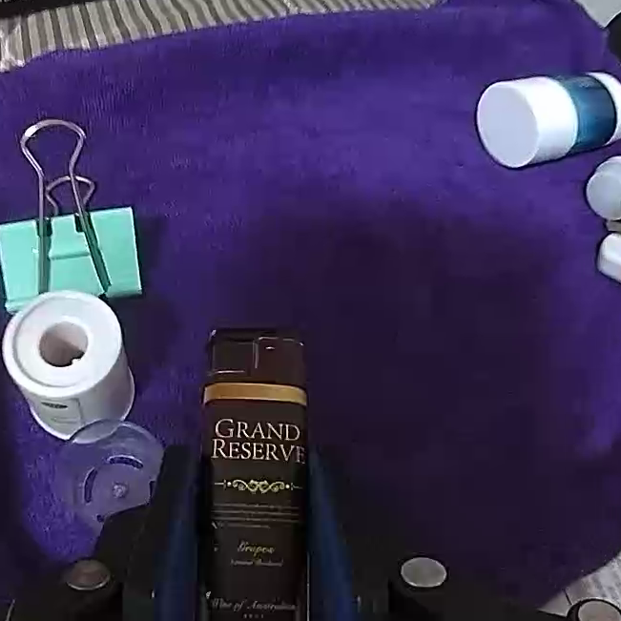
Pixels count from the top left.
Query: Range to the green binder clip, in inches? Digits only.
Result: 6.4
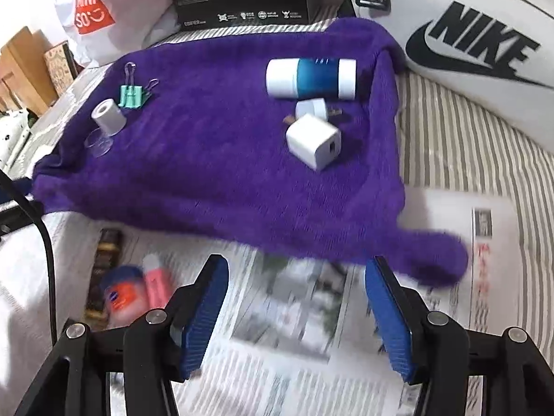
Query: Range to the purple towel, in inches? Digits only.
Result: 8.8
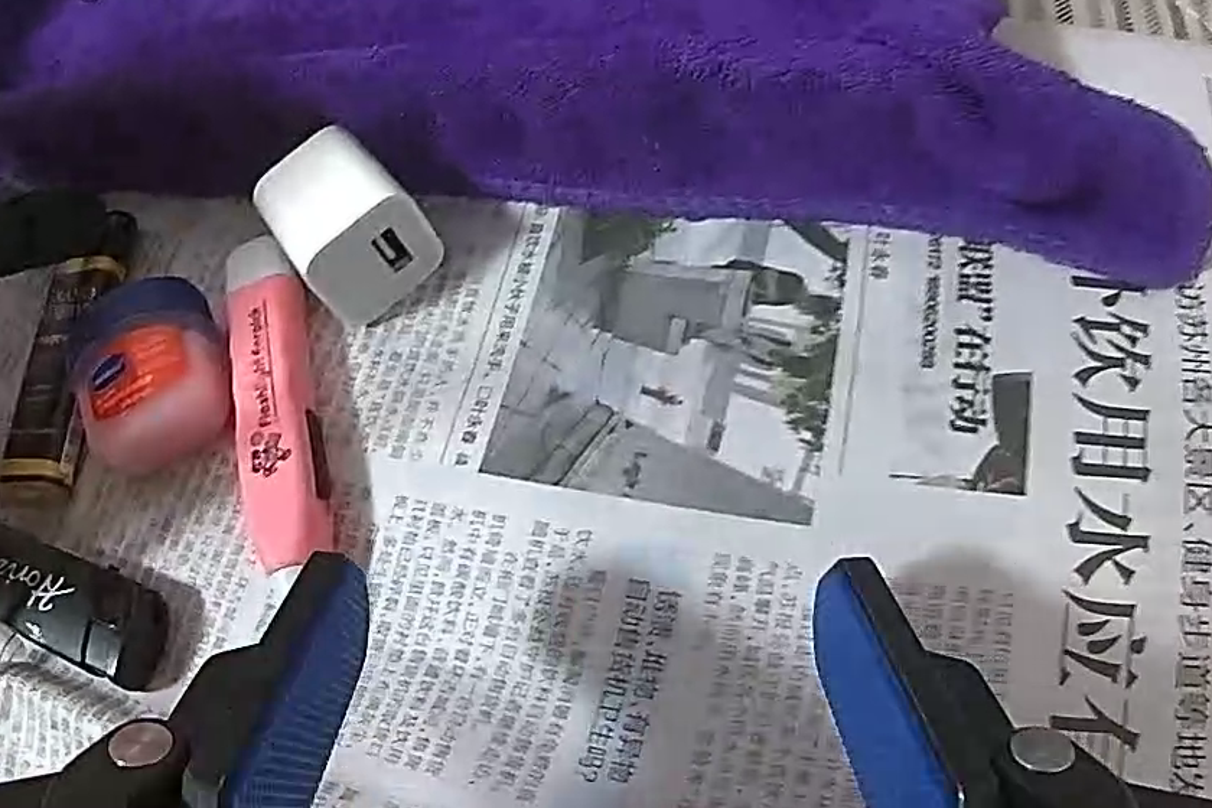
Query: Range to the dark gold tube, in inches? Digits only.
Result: 7.2
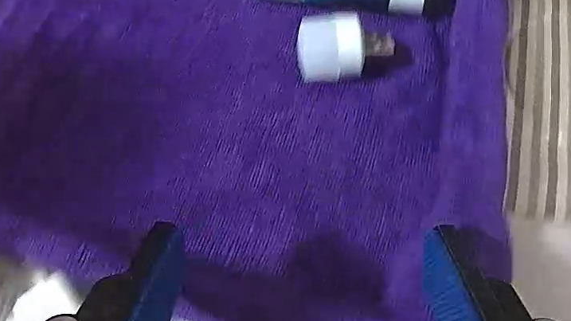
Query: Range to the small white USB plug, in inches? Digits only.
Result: 6.8
